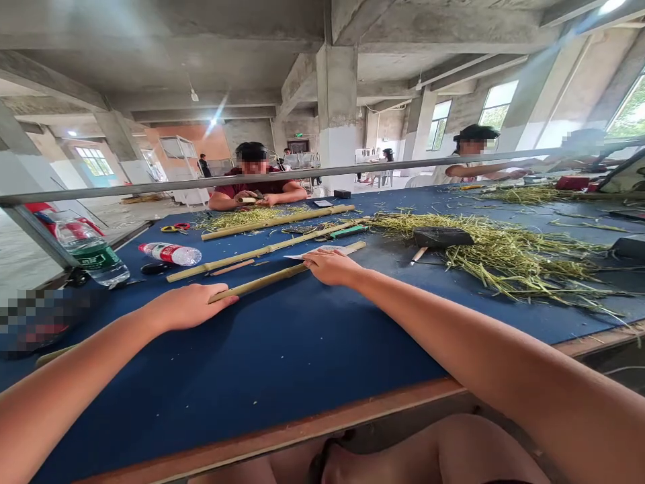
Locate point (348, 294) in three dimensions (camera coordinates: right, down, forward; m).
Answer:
(0.046, 0.129, 0.400)

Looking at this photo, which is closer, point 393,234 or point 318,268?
point 318,268

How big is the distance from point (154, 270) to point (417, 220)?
0.81m

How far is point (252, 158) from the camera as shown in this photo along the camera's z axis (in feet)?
4.04

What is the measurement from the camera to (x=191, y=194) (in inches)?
187.74

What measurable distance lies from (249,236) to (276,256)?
0.700ft

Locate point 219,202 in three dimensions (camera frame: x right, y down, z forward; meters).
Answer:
(-0.567, -0.291, 1.094)

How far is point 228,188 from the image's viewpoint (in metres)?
1.23

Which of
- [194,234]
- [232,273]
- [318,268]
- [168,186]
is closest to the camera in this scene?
[318,268]

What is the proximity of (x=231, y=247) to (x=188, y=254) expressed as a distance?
141mm

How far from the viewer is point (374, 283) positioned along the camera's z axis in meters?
0.34

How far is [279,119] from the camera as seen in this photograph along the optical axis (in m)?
7.11

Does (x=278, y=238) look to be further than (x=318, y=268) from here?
Yes

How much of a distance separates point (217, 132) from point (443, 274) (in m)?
9.19

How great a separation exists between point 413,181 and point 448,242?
66.80 inches

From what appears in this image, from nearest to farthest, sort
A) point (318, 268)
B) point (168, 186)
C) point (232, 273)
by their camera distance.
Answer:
point (318, 268), point (232, 273), point (168, 186)

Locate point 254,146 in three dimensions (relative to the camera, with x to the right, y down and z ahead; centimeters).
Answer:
(-39.1, -72.9, 116.8)

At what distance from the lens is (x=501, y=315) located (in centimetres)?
35.7

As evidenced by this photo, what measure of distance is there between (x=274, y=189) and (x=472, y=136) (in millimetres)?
1477

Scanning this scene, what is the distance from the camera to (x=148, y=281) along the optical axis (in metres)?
0.46

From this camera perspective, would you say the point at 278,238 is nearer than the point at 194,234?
Yes

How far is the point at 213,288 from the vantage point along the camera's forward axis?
13.86 inches

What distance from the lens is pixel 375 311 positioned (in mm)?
344
